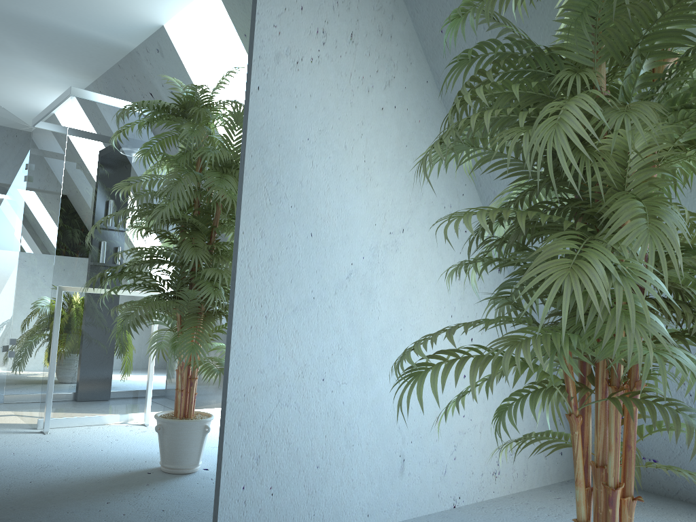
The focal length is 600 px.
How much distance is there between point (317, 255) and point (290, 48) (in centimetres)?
73

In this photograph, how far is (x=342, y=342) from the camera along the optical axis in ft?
7.29

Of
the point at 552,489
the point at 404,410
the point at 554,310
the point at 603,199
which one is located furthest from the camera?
the point at 552,489

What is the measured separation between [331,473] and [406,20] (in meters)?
1.81

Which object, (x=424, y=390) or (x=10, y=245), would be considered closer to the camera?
(x=10, y=245)

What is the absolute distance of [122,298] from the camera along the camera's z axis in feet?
5.67

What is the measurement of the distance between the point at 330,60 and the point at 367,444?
1440 mm

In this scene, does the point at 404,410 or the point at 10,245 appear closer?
the point at 10,245

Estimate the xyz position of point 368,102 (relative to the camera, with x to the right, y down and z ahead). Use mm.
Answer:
(78, -612, 2334)

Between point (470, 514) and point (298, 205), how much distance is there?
1.48 meters

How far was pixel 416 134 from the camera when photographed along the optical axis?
2.51 meters

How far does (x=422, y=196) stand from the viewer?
8.26ft

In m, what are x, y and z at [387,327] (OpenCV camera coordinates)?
(0.16, 0.26, 2.37)

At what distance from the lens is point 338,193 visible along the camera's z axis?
2230 millimetres

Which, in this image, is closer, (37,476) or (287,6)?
(37,476)

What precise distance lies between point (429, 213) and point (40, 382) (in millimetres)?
1582

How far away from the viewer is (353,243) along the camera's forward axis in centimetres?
227

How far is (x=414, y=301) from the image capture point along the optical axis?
247 centimetres

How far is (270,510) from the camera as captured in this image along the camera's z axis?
6.59 ft

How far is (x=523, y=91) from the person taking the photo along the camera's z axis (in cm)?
131

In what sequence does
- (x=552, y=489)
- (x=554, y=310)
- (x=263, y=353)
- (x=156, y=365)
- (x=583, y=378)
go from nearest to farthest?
1. (x=583, y=378)
2. (x=554, y=310)
3. (x=156, y=365)
4. (x=263, y=353)
5. (x=552, y=489)

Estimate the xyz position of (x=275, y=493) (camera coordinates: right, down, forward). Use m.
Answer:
(-0.24, 0.78, 2.02)

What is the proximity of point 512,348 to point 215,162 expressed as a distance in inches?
46.9
